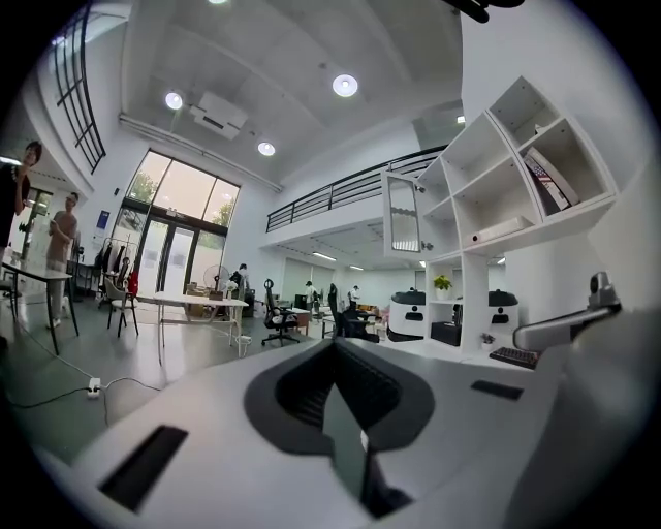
**Which would the camera see as farther away: the spot at pixel column 395, row 170 or the spot at pixel column 321, row 160?**
The spot at pixel column 321, row 160 is the farther one.

**How far is the spot at pixel column 318, row 143 from me, looking through this camera?**
Estimated at 12.9 feet.

**From the viewpoint of this shot, is the spot at pixel column 383, row 157 under 17 feet away?**
yes

**What's the camera's distance to the spot at pixel column 432, row 194?**
Approximately 3.4 feet.

**distance camera the spot at pixel column 216, row 241**
Approximately 13.5 feet.

**Judging from the image, how far is the spot at pixel column 321, row 160 from the spot at pixel column 352, row 246?**
The distance is about 9.3 feet.

**Is the gap between the camera and the spot at pixel column 352, row 246 smaller than 10 feet?**
no

